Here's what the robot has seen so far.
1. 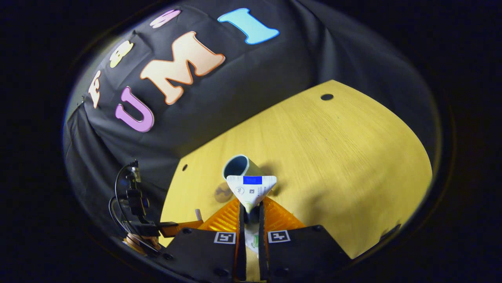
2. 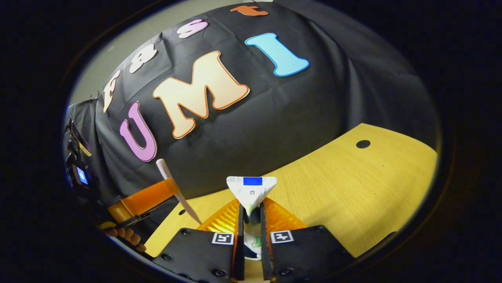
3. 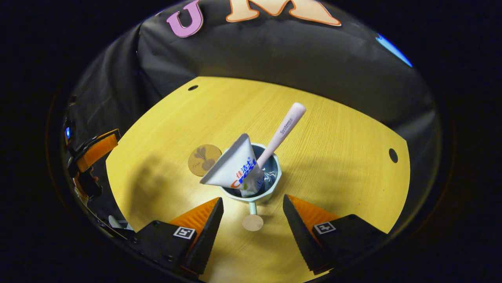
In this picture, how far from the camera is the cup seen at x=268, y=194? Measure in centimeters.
around 12.1 centimeters
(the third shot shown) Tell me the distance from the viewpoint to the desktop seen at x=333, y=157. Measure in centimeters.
around 23.4 centimeters
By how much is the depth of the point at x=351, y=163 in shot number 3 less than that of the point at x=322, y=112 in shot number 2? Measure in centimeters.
23.5 centimeters
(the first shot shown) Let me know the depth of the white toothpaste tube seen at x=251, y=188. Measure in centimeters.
around 10.8 centimeters
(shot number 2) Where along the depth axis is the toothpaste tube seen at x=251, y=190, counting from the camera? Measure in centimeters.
around 10.6 centimeters
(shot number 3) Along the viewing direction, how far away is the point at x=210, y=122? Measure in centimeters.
around 34.2 centimeters
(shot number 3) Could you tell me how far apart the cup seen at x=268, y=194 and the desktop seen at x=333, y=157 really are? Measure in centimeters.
around 20.1 centimeters
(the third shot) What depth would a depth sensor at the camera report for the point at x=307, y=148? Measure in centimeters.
around 25.7 centimeters
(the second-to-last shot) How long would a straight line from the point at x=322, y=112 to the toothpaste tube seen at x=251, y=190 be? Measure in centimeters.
around 49.8 centimeters
